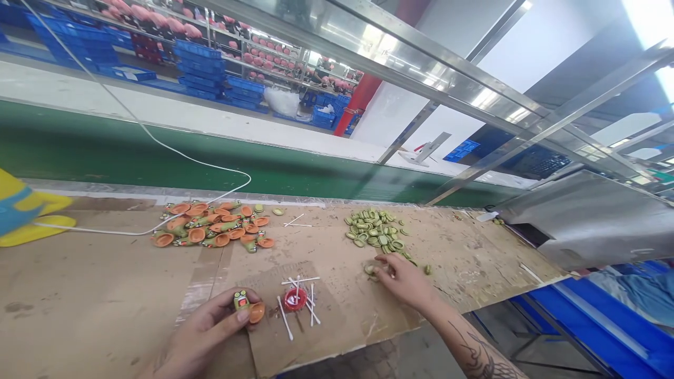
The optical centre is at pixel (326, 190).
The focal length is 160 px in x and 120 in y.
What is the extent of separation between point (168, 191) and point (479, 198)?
7.075 feet

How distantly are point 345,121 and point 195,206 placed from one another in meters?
1.808

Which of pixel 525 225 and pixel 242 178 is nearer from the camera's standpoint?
pixel 242 178

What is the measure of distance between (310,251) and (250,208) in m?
0.213

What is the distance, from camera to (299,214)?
18.86 inches

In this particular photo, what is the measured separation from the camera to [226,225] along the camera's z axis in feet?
1.170

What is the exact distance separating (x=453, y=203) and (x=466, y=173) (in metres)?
0.991

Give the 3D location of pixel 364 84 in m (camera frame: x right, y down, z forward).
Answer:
(0.335, -1.253, 1.461)

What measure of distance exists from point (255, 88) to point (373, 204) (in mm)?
3421

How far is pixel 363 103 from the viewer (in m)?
1.641

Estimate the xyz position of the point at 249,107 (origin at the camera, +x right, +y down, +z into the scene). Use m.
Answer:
(-1.400, -2.016, 2.994)

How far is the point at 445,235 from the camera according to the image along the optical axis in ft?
2.044

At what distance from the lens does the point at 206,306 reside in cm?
21.8

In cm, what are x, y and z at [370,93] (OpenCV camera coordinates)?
(41.7, -122.9, 156.3)

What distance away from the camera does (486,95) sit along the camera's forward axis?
55.3 centimetres

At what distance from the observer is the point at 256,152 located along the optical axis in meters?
0.662

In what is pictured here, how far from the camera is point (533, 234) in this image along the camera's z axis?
84.5 cm

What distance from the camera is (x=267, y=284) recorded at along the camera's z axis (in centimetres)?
31.5

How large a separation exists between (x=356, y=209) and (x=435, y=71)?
26.17 inches
